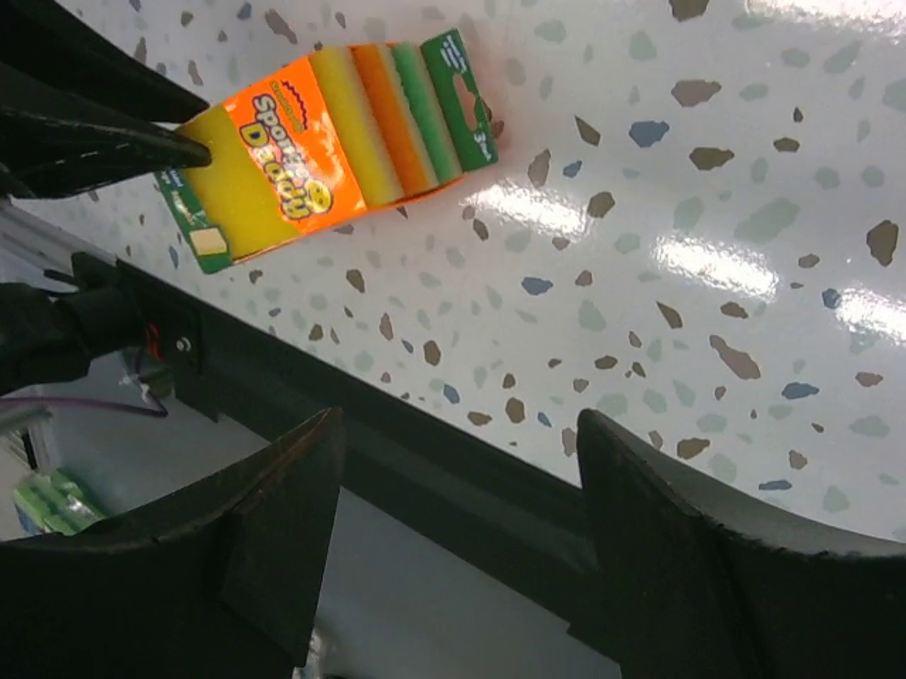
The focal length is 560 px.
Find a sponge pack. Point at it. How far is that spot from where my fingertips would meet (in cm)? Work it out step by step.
Where the fingertips would meet: at (458, 415), depth ≈ 14.9 cm
Sponge pack: at (357, 130), depth ≈ 24.4 cm
Forward = object depth - fingertip depth = 24.4 - 14.9 = 9.5 cm
Right of the fingertips ≈ -4.6 cm
Down from the fingertips ≈ -11.3 cm
Straight-line distance = √(forward² + right² + down²) = √(9.5² + (-4.6)² + (-11.3)²) = 15.5 cm
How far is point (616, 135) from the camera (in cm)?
28.0
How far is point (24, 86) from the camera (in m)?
0.213
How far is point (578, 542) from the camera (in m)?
0.380
